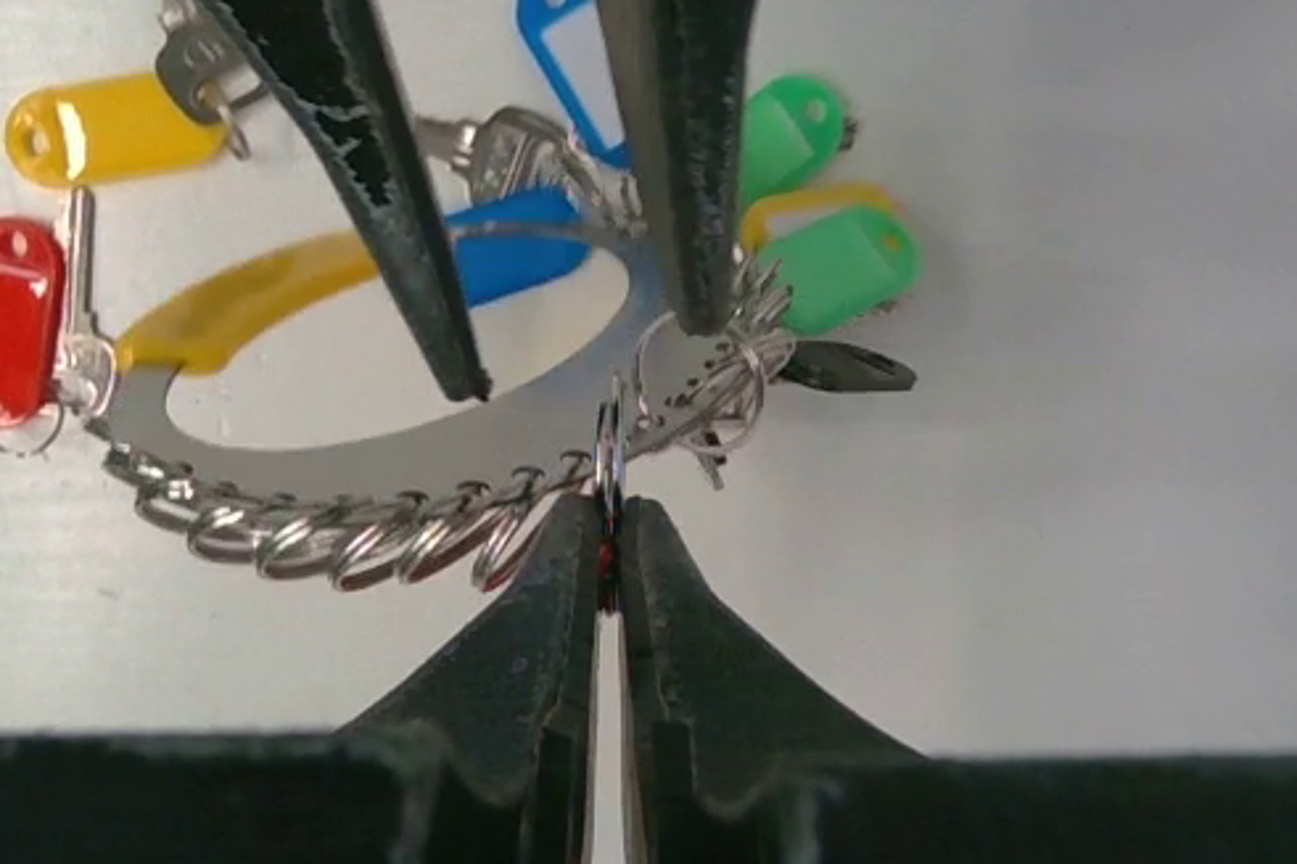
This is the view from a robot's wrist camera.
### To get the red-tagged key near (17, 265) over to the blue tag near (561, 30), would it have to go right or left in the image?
right

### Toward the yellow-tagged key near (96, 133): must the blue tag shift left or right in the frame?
left

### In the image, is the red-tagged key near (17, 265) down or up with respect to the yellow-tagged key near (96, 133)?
down

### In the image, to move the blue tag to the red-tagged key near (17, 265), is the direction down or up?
down

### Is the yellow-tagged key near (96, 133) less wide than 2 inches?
yep

